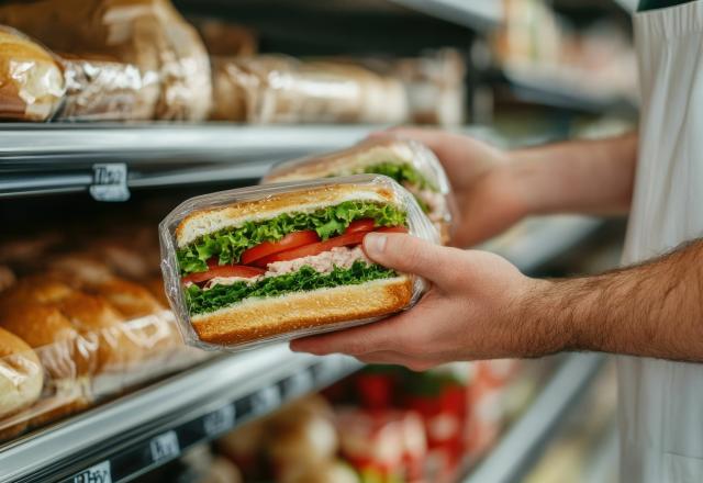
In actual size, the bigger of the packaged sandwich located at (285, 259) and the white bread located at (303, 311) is the packaged sandwich.
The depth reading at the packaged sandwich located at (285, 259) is 27.5 inches.
